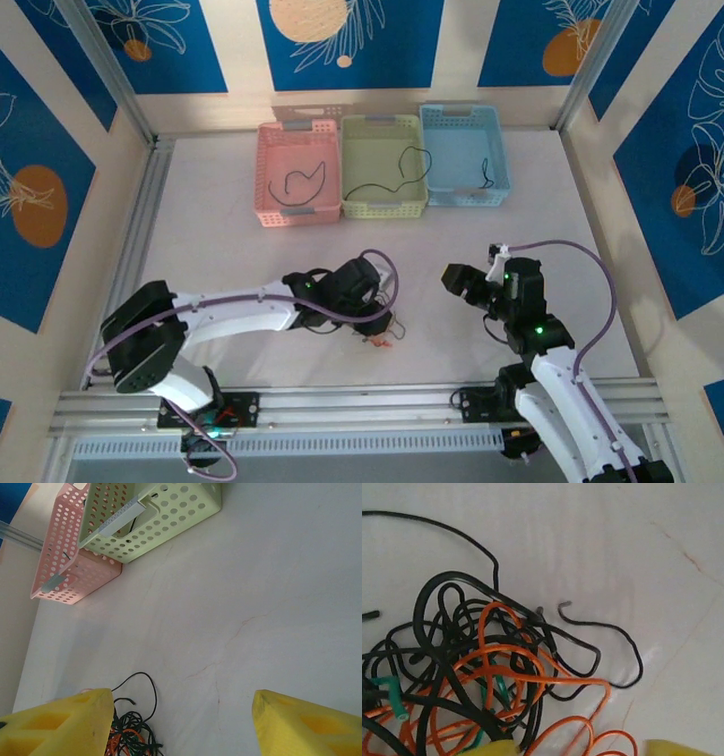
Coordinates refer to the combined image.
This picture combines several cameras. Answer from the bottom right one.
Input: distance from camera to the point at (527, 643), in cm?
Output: 15.2
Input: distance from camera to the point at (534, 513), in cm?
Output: 16.6
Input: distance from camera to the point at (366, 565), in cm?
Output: 14.9
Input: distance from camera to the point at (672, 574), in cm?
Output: 18.3
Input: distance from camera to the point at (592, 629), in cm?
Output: 17.1
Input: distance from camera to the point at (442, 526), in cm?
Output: 15.5
